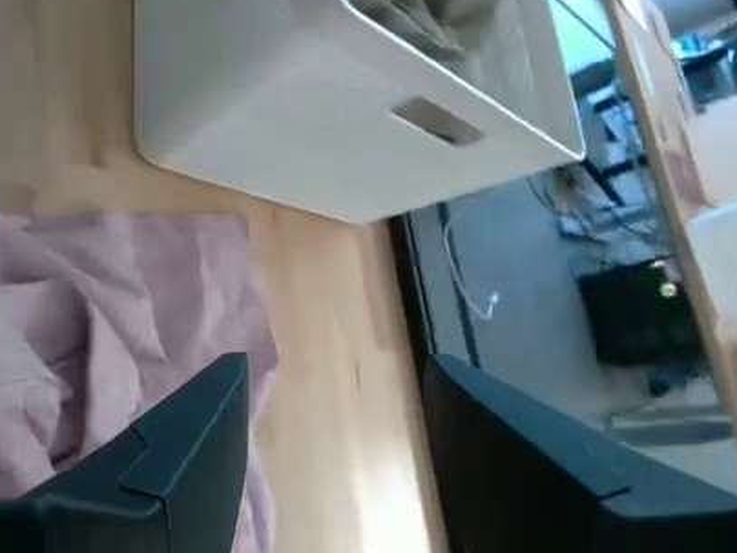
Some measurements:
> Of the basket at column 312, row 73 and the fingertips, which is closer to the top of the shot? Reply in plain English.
The basket at column 312, row 73 is nearer the top of the shot than the fingertips.
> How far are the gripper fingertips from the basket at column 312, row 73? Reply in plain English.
Right now, the basket at column 312, row 73 is 26 cm from the gripper tips.
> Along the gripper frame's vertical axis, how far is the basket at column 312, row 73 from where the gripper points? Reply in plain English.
In the gripper's own frame, the vertical correction needed to align with the basket at column 312, row 73 is 4 cm up.
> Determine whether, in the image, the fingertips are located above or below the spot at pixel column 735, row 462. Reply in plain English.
In the image, the fingertips are above the spot at pixel column 735, row 462.
